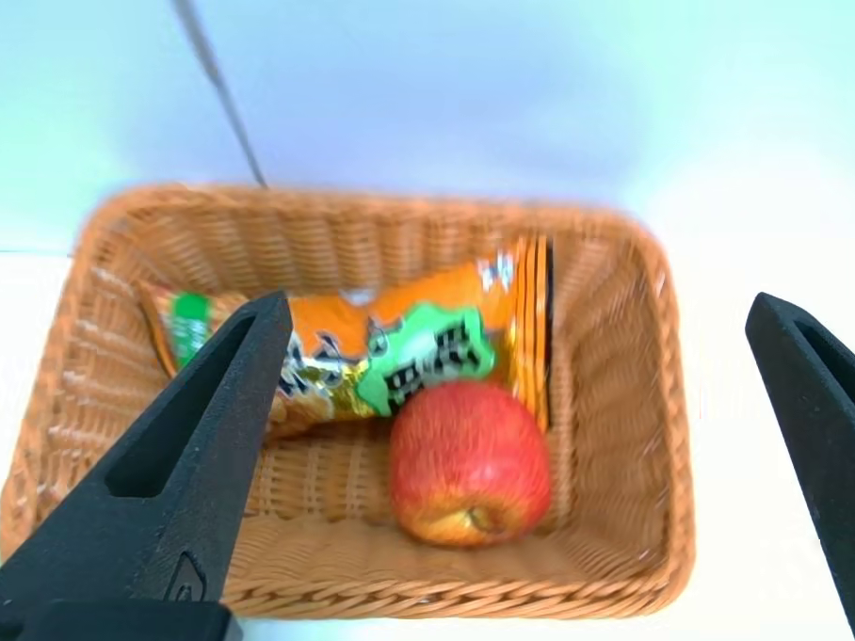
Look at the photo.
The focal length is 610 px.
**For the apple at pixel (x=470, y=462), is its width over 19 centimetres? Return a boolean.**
False

